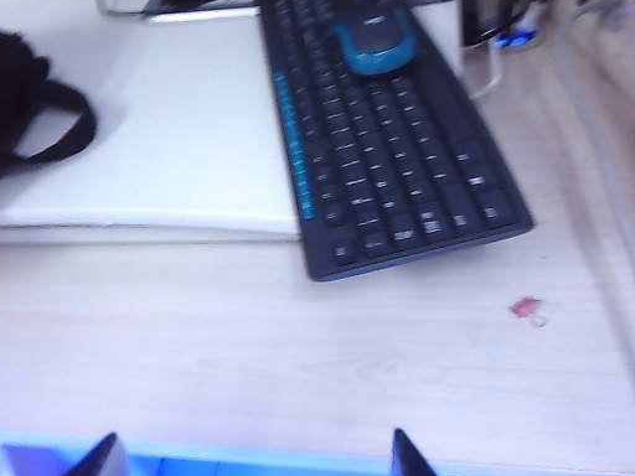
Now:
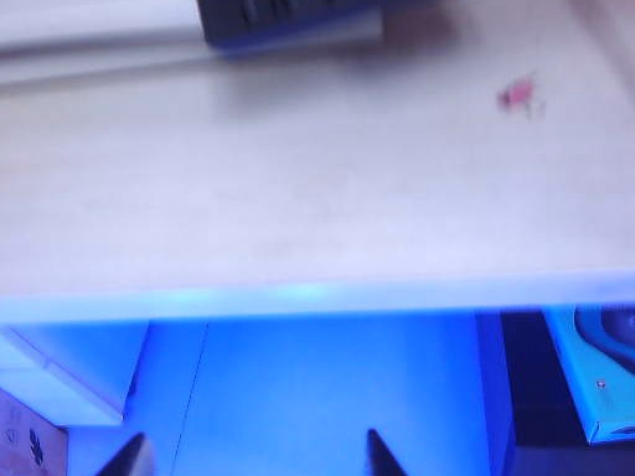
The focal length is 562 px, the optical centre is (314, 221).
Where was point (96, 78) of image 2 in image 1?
[199, 242]
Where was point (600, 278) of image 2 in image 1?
[576, 474]
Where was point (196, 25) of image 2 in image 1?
[288, 231]
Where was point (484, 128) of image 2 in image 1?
[499, 334]
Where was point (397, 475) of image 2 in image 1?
on the gripper
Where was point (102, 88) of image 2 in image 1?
[204, 252]
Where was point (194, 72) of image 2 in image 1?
[276, 247]
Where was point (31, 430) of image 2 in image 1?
out of view
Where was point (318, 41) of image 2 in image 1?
hidden
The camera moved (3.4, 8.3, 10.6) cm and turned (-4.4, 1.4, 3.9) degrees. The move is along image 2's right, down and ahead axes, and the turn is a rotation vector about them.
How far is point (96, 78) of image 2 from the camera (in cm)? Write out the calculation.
Match in image 1: (199, 242)
Lens distortion: small
With the camera's turn undone = (199, 242) rotated by (4.4, -1.4, -3.9) degrees = (185, 207)
Parallax in y = 207 - 78 = 129 px
Pixels from centre = 207 - 221 = -14 px
Depth = (focal length * move down - pixels from centre * move ahead) / parallax = (562 * 8.3 - (-14) * 10.6) / 129 = (4664.6 - (-148.4)) / 129 = 4813 / 129 = 37.3 cm
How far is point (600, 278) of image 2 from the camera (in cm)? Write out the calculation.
Match in image 1: (576, 474)
Lens distortion: small
With the camera's turn undone = (576, 474) rotated by (4.4, -1.4, -3.9) degrees = (567, 404)
Parallax in y = 404 - 278 = 126 px
Pixels from centre = 404 - 221 = 183 px
Depth = (focal length * move down - pixels from centre * move ahead) / parallax = (562 * 8.3 - 183 * 10.6) / 126 = (4664.6 - 1939.8) / 126 = 2724.8 / 126 = 21.6 cm
